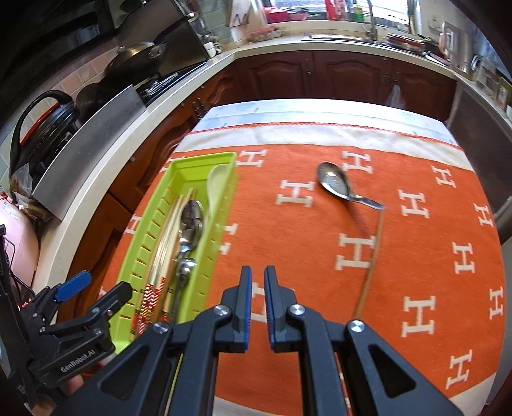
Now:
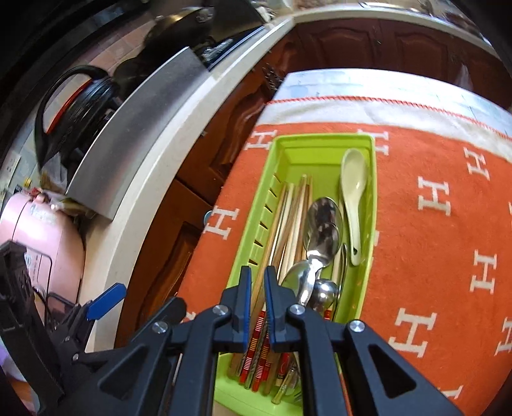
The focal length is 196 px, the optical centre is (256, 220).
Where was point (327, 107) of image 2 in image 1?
[226, 135]
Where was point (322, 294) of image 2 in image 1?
[186, 268]
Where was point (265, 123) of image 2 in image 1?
[178, 151]
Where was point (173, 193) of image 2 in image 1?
[106, 205]
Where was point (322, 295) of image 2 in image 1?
[186, 269]
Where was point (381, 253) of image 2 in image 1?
[237, 240]
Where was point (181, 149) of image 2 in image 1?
[113, 170]
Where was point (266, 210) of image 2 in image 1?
[159, 213]
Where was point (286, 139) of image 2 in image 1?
[179, 162]
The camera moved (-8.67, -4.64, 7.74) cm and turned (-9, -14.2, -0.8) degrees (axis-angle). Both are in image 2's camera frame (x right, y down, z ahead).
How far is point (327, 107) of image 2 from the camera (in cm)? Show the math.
Match in image 1: (226, 135)
Lens distortion: too large to triangulate
Depth ≈ 27.0 cm
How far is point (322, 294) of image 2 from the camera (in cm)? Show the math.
Match in image 1: (186, 268)
Lens distortion: too large to triangulate
Depth ≈ 16.0 cm
